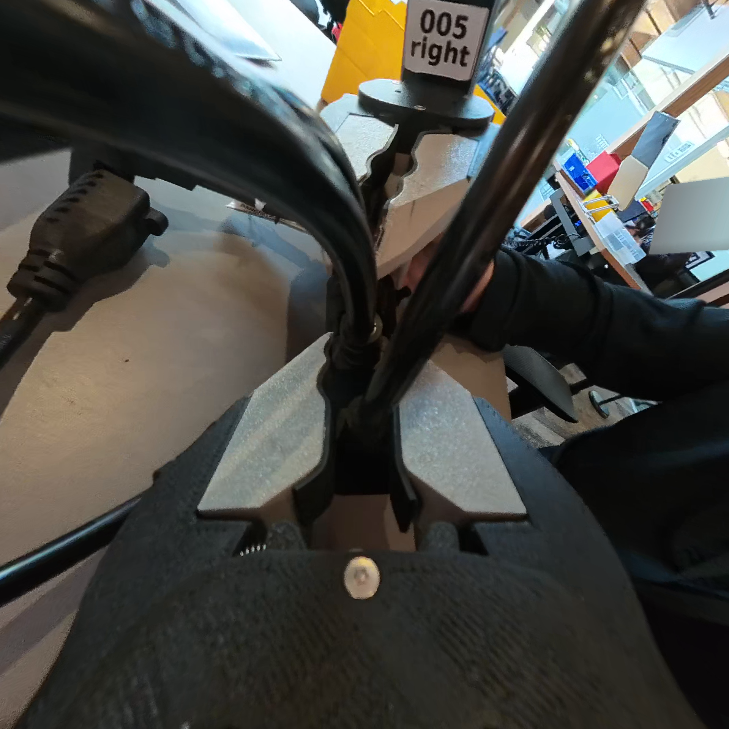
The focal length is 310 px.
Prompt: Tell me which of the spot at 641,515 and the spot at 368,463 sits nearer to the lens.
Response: spot at 368,463

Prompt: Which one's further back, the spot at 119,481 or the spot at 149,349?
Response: spot at 149,349

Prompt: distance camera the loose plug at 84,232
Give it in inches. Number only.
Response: 4.8

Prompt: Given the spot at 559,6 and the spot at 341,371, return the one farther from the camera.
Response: spot at 559,6

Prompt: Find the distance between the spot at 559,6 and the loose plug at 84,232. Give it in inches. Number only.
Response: 257.6

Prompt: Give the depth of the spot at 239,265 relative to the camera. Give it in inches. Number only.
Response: 7.4

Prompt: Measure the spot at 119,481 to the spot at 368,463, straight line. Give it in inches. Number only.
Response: 3.6

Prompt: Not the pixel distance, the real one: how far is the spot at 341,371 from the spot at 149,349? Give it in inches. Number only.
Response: 3.7

